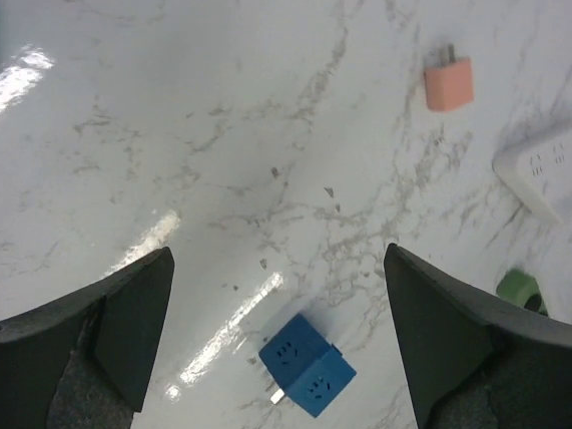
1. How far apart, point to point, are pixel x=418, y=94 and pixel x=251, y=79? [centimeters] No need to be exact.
18 cm
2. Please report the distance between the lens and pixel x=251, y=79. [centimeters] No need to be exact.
31 cm
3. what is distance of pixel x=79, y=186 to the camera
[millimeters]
275 mm
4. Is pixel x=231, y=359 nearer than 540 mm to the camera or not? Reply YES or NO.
YES
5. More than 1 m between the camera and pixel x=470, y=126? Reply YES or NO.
NO
